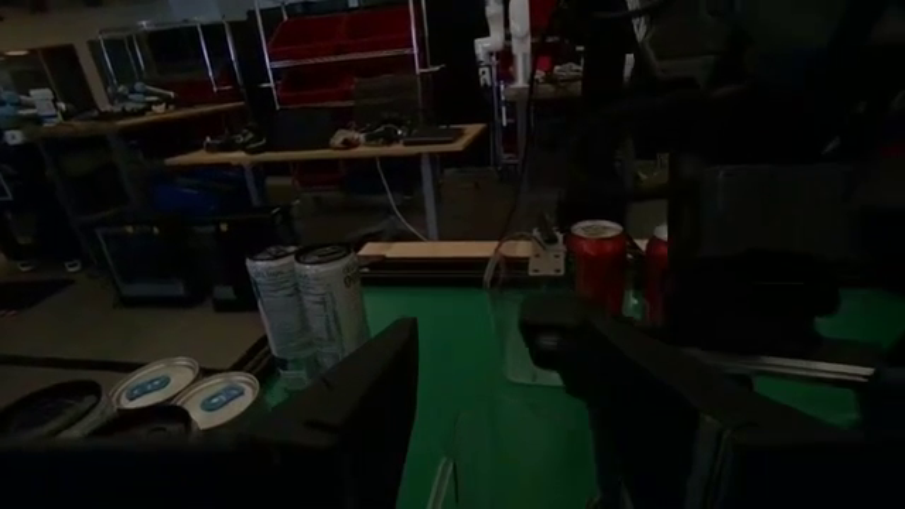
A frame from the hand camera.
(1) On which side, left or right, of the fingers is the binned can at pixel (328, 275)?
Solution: Left.
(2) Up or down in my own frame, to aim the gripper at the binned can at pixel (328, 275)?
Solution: Down.
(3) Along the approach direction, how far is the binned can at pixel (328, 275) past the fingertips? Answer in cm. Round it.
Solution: Approx. 28 centimetres.
